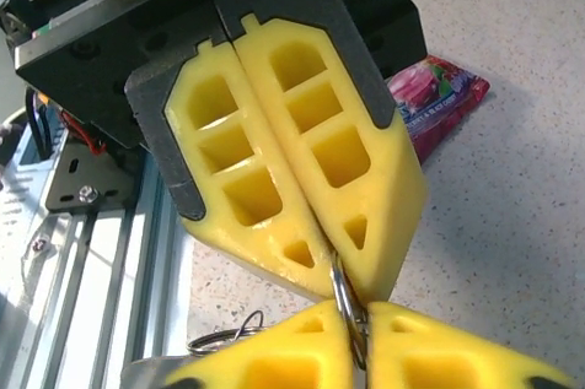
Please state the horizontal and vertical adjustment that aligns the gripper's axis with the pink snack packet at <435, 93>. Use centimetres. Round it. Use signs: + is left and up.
[-7, -8]
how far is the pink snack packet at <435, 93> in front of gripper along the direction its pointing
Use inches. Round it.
14
